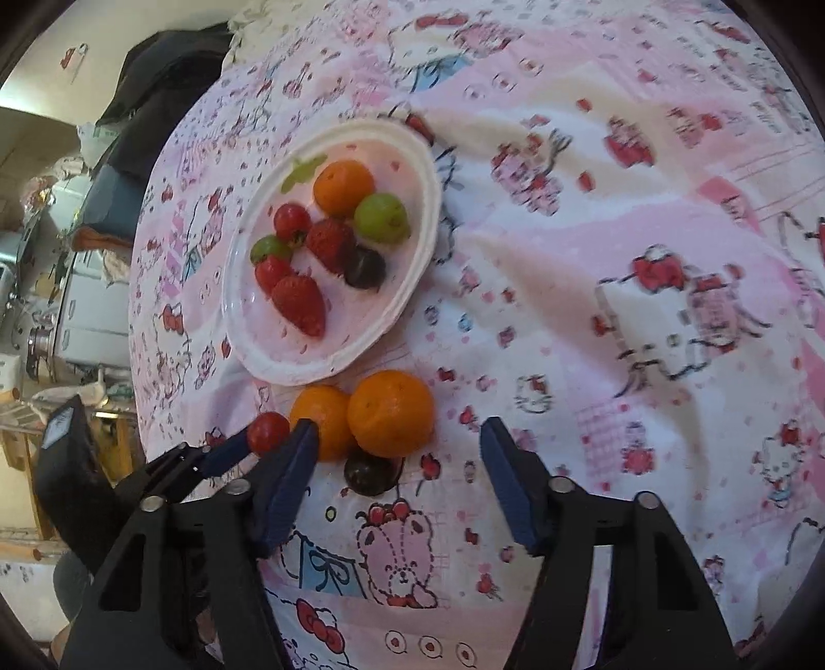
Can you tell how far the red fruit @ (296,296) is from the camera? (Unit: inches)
7.4 inches.
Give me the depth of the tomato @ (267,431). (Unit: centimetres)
18.2 centimetres or so.
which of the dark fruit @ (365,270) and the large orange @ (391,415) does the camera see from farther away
I think the dark fruit.
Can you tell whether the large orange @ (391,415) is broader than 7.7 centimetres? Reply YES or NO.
NO
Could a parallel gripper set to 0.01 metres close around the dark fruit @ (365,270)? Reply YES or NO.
NO
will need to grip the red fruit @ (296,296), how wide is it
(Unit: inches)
I'd put it at 1.1 inches.
